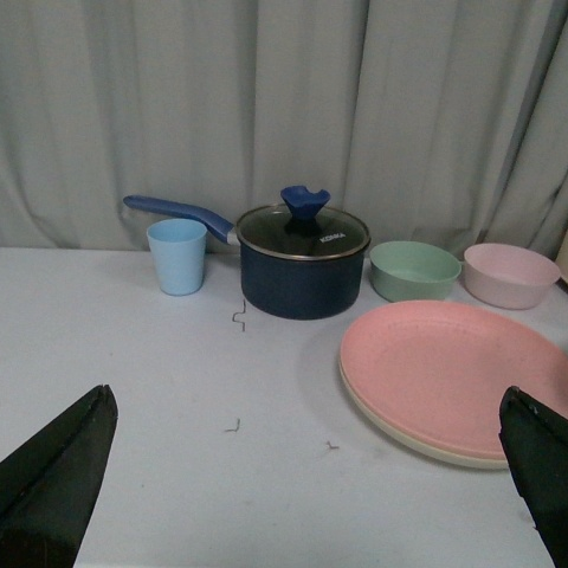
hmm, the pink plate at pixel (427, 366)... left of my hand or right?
Right.

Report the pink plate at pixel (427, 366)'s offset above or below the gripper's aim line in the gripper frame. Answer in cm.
25 cm down.

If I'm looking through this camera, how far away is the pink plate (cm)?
50 cm.

